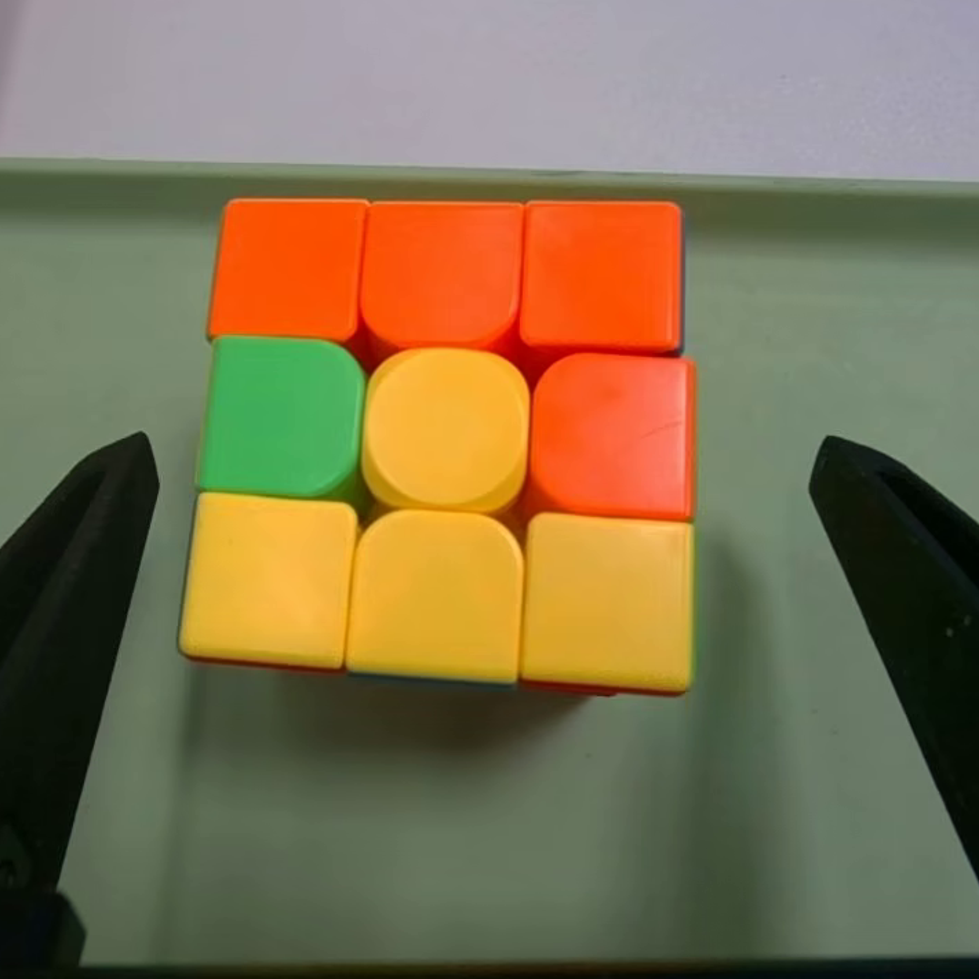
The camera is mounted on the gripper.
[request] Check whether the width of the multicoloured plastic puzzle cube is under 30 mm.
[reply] no
